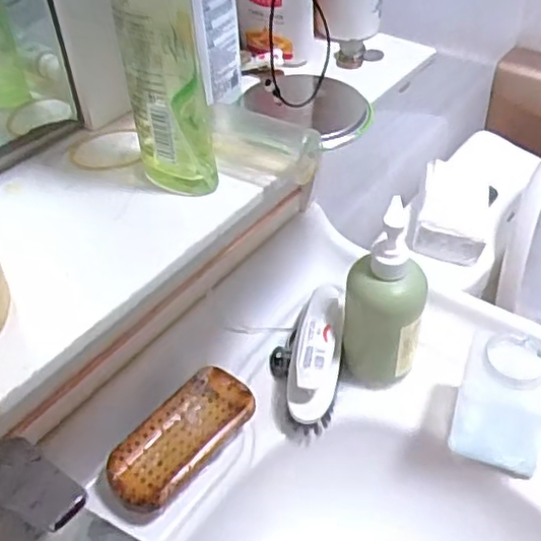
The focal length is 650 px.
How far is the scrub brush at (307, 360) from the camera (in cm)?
60.5
